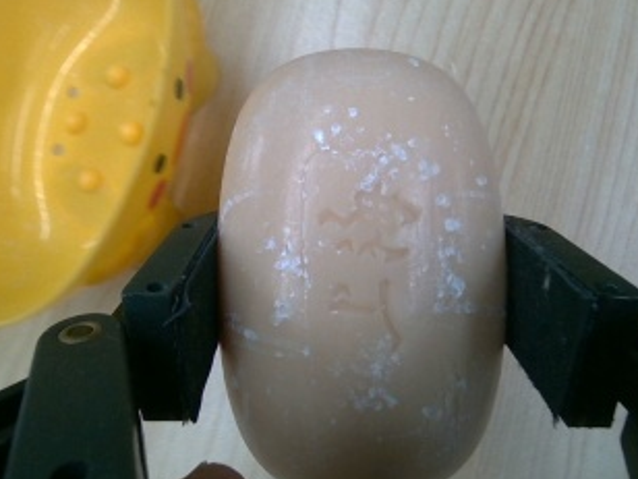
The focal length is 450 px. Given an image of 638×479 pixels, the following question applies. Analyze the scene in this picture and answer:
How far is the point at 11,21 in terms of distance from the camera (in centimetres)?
13.1

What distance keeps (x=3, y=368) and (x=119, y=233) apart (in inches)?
3.88

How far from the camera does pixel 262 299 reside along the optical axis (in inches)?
2.88

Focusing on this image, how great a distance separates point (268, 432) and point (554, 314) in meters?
0.05

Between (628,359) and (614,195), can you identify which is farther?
(614,195)

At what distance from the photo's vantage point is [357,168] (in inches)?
2.80

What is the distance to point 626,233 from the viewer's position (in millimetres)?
148

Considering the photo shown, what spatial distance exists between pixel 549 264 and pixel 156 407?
0.07 meters

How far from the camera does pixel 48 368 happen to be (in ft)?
0.20

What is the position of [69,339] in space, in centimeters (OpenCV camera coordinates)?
(-3.8, 1.5, 6.8)

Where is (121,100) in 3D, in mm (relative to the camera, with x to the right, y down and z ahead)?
(-59, -41, 132)

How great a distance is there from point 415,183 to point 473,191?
0.01 meters

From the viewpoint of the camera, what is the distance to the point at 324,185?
7.1 cm

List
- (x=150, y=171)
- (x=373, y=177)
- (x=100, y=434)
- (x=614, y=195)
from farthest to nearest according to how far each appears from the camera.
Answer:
(x=614, y=195), (x=150, y=171), (x=373, y=177), (x=100, y=434)

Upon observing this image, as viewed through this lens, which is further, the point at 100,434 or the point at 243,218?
the point at 243,218

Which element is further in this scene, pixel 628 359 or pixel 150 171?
pixel 150 171

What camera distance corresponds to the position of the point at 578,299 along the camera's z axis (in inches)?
2.62

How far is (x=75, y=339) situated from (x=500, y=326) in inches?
2.78

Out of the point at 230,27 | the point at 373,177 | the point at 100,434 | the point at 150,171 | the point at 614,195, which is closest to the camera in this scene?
the point at 100,434

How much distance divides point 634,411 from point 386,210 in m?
0.05

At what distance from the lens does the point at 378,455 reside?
0.07 m

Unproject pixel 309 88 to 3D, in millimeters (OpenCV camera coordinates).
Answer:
(-2, -26, 78)

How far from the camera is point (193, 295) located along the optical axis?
72 millimetres
